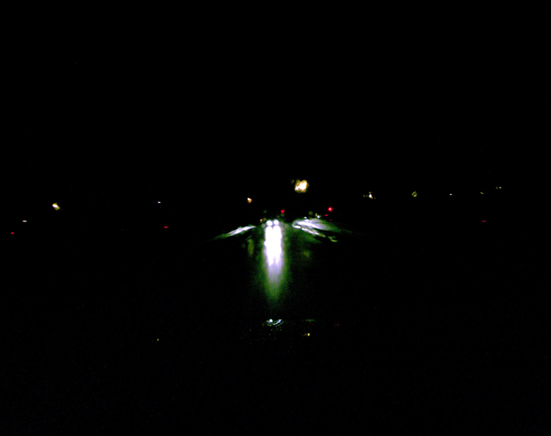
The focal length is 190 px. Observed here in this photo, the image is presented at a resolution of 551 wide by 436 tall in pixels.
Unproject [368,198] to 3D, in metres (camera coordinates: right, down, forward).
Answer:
(28.69, -6.74, 60.51)

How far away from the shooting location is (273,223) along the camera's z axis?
1501 inches

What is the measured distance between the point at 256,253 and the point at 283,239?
20.0ft

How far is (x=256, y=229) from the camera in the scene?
2970 cm

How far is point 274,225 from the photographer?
38.2 m

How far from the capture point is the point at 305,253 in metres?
8.92

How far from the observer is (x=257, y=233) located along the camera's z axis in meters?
23.4

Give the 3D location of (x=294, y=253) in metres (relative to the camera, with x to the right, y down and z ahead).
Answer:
(0.85, 1.54, 9.11)

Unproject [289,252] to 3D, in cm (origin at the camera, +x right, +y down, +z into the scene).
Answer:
(62, 156, 936)

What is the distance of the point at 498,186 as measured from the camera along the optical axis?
80.5 feet

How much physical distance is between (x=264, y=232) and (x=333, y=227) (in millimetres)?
11837

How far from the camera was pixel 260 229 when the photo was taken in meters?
29.8

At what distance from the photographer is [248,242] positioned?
46.6 feet

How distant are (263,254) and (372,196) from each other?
6143 cm

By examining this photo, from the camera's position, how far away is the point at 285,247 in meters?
11.0
